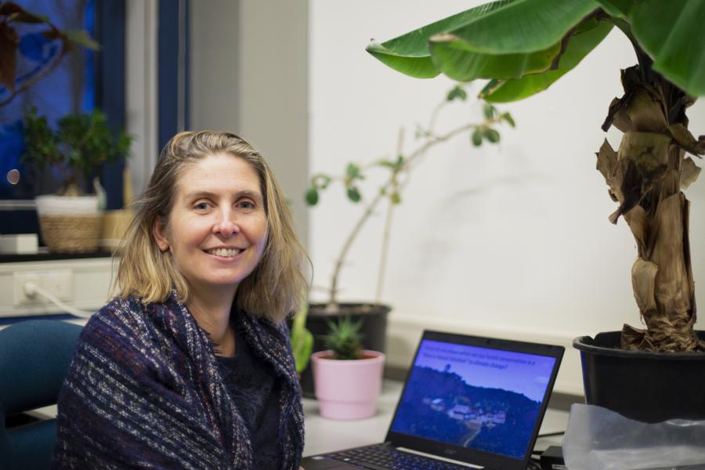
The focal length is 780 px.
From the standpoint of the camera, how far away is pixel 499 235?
1.67 meters

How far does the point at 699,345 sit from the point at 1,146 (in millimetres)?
1605

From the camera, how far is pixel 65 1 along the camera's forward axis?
2018 millimetres

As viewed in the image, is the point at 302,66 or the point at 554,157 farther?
the point at 302,66

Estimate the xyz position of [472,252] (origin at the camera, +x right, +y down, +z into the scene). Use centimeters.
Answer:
(26, 4, 171)

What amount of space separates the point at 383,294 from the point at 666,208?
0.94 meters

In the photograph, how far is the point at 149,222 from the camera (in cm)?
117

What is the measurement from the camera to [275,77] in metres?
2.01

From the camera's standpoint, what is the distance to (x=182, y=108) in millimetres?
2133

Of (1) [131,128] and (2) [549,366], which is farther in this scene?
(1) [131,128]

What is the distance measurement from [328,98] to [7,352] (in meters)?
1.07

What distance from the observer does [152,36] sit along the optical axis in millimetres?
2084

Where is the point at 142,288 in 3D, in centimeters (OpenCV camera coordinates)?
(-30, 8, 111)

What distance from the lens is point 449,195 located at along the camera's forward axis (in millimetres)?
1756

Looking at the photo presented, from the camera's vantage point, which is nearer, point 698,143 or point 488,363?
point 698,143

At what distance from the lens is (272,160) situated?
2.02 meters

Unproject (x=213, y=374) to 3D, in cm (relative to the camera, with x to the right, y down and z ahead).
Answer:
(-19, 19, 108)

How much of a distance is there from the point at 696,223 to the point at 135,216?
0.93 meters

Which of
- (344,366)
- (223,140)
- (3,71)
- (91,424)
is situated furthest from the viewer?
(3,71)

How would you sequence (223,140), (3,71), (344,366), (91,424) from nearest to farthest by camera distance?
(91,424) < (223,140) < (344,366) < (3,71)

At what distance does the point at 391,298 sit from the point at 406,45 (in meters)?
0.88

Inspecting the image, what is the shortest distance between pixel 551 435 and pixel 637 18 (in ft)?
2.40

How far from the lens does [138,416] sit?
0.98 m
